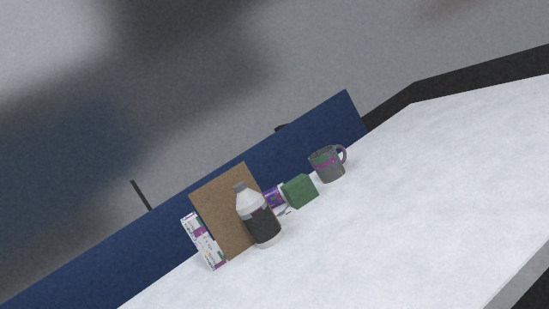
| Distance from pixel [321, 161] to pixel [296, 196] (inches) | 5 |
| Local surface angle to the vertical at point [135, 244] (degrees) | 0 |
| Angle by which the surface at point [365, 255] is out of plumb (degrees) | 90 |
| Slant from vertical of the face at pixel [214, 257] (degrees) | 0 |
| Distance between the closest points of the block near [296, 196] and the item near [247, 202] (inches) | 4 |
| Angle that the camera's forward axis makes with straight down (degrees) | 80 |
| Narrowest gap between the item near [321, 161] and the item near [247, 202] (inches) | 8 |
